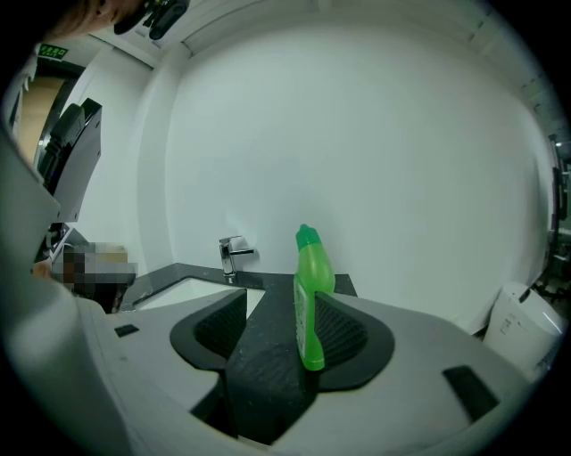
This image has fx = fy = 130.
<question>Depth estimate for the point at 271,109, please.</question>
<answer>48.5 cm</answer>
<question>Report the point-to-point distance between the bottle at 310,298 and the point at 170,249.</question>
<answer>95.6 cm</answer>
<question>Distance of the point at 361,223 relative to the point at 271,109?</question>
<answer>60.8 cm</answer>
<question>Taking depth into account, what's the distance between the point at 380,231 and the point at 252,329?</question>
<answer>51.5 cm</answer>
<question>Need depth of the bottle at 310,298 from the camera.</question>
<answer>14.4 cm</answer>
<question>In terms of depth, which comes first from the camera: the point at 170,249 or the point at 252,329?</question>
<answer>the point at 252,329</answer>
